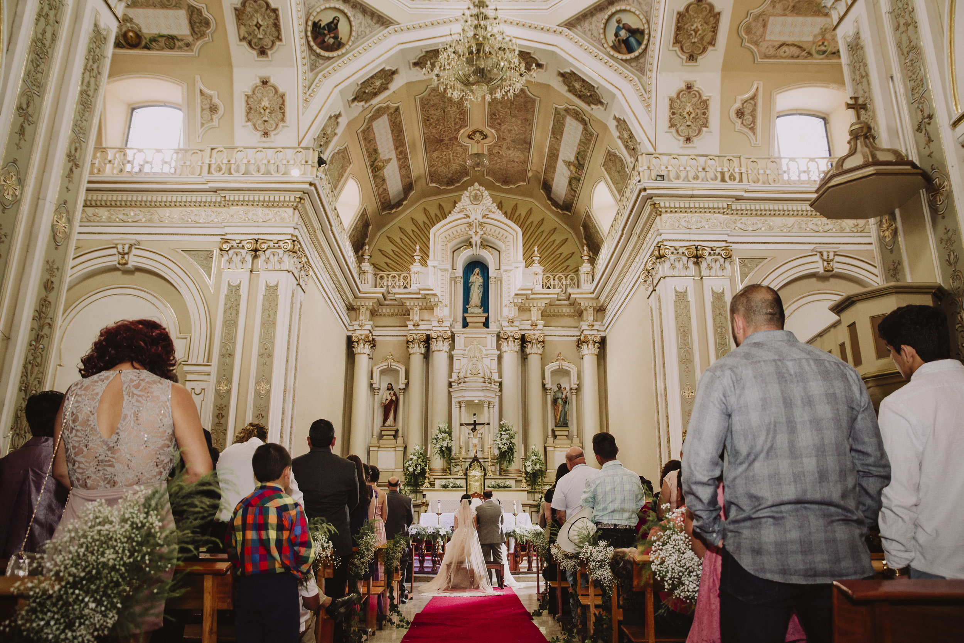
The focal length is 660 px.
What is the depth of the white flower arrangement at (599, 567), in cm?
432.0
